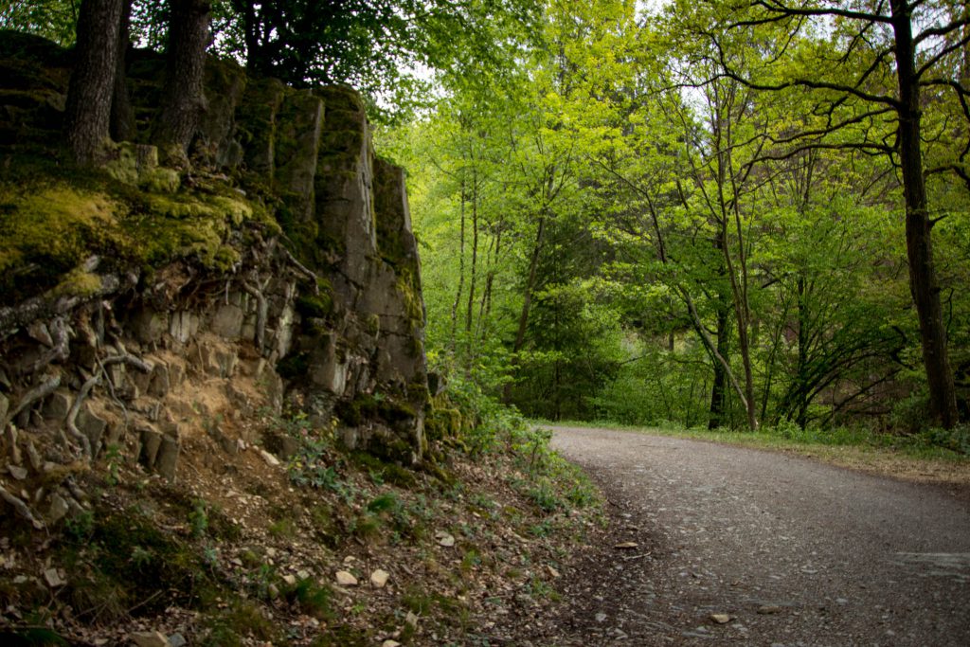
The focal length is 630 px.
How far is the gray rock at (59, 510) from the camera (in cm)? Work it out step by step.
Endpoints: (55, 492), (55, 524)
Actual size: about 17.7 cm
Apparent size = 524 - 492 = 32 px
Depth = focal length * actual size / apparent size = 630 * 17.7 / 32 = 348.5 cm
